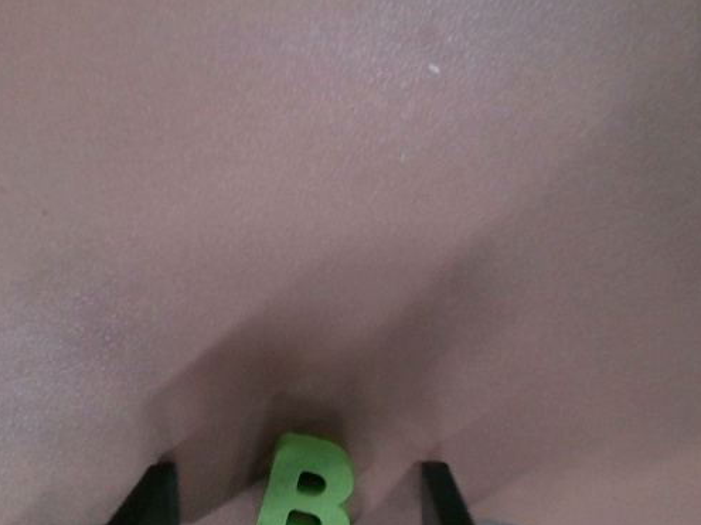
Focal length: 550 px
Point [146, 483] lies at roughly 5.4 inches from the camera.
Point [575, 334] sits 5.8 inches from the camera.
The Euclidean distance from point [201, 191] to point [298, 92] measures 1.4 inches.
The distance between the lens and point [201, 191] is 5.5 inches.
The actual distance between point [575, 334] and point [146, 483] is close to 4.7 inches.
